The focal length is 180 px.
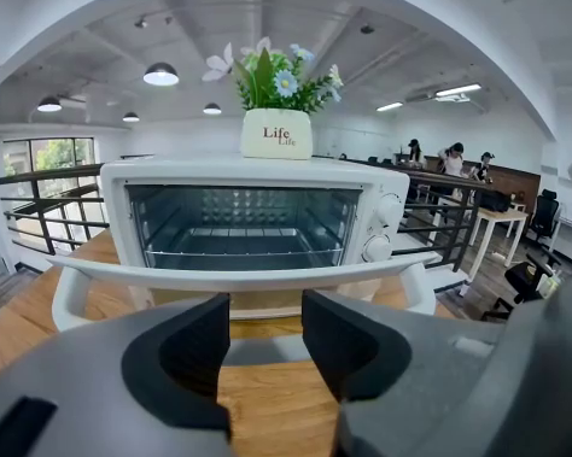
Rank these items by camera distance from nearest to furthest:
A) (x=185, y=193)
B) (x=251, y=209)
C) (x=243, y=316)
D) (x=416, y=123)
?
(x=243, y=316) < (x=185, y=193) < (x=251, y=209) < (x=416, y=123)

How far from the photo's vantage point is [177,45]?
2164 millimetres

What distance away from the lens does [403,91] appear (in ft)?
13.06

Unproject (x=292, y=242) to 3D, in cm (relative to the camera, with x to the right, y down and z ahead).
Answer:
(1.6, 3.5, 44.3)

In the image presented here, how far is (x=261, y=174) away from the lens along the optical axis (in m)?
0.20

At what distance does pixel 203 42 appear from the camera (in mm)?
2407

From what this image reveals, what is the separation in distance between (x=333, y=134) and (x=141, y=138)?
19.343ft

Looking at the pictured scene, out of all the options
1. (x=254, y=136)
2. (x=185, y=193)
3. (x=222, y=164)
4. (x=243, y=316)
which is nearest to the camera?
(x=222, y=164)

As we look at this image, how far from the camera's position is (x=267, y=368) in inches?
9.72

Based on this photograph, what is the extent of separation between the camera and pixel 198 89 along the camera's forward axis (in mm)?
3769

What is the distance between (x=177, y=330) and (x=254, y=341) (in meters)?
0.26

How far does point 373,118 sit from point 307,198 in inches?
247.38

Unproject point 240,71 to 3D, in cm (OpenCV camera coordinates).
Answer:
(-6.5, -23.7, 20.9)

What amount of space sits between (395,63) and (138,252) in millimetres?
5456

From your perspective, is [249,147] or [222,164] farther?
[249,147]

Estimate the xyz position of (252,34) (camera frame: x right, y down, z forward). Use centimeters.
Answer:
(-58.8, -391.4, 240.2)

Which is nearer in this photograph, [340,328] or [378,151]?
[340,328]

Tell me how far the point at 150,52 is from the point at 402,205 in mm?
5002

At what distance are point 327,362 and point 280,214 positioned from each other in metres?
0.41

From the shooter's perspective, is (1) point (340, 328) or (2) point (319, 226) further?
(2) point (319, 226)

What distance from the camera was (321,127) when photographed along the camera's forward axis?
4.91m

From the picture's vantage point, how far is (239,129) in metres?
5.02

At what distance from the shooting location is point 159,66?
1.58 m
